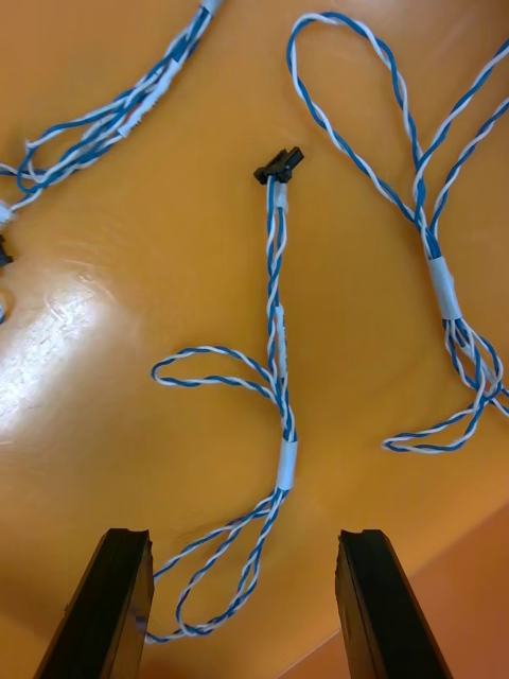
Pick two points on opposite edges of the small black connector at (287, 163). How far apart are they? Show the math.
Actual size ~ 1.3 cm
Opposite edges: (262, 184), (302, 152)
Apparent size = sqrt((302 - 262)**2 + (184 - 152)**2) = 51 px
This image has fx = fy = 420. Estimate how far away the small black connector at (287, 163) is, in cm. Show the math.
Depth = focal length * actual size / apparent size = 420 * 1.3 / 51 = 10.7 cm
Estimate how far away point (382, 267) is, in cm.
12.5
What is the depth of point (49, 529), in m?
0.16
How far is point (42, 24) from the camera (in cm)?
10.5
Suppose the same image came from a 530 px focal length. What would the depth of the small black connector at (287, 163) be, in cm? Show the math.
Depth = focal length * actual size / apparent size = 530 * 1.3 / 51 = 13.5 cm
